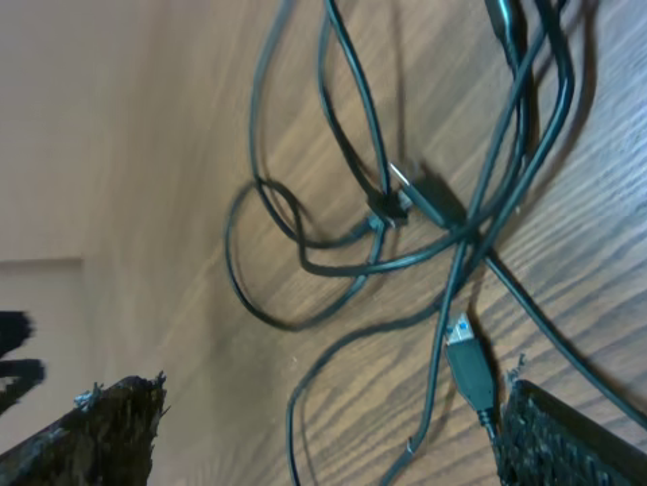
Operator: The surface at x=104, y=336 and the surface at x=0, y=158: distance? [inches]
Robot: 14.2
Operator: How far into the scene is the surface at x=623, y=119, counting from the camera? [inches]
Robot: 5.5
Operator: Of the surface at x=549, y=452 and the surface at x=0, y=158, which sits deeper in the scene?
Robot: surface at x=0, y=158
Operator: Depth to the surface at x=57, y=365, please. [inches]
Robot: 37.1
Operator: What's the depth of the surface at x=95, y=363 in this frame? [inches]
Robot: 38.4
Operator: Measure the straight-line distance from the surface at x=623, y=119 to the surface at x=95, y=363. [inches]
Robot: 42.3
